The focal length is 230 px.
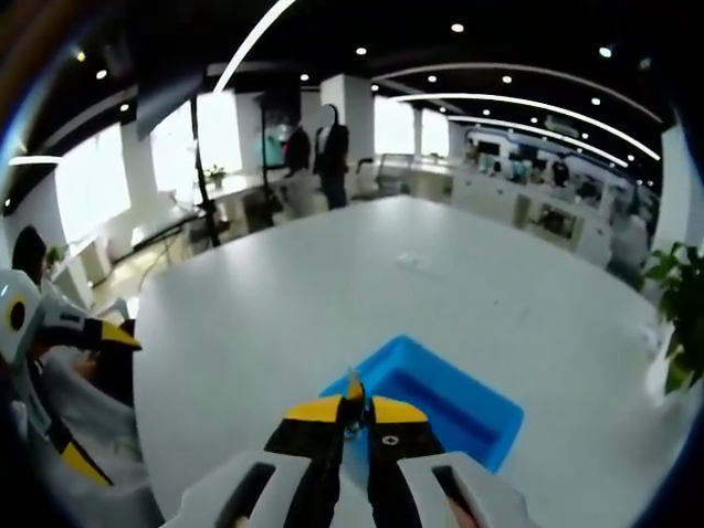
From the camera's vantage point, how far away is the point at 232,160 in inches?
131.48

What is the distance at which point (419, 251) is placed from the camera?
55.8 cm

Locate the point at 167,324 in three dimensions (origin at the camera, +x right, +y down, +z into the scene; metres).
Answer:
(-0.359, 0.109, 0.338)

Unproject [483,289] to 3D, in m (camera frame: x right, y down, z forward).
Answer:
(0.261, 0.048, 0.410)

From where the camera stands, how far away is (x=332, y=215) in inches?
32.85

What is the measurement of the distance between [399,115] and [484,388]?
525.6 cm

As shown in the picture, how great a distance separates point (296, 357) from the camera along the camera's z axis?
29.0 cm

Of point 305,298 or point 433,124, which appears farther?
point 433,124

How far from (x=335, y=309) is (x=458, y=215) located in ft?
2.263

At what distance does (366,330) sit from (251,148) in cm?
418.9

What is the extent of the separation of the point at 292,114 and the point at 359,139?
7.014 feet

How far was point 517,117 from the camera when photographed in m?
3.427

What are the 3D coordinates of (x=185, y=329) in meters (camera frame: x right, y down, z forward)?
(-0.301, 0.112, 0.330)

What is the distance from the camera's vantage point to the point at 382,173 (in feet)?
8.064

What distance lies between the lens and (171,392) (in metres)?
0.215

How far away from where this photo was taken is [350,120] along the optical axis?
10.155 ft

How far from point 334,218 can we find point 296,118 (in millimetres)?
1247

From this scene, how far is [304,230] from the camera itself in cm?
71.4

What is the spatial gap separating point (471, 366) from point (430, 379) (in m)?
0.078

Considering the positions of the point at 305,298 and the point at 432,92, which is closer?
the point at 305,298

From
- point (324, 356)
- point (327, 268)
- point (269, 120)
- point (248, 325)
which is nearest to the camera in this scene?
point (324, 356)

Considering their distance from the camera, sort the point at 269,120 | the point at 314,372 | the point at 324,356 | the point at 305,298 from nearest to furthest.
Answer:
the point at 314,372 < the point at 324,356 < the point at 305,298 < the point at 269,120

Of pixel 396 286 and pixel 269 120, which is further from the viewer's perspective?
pixel 269 120
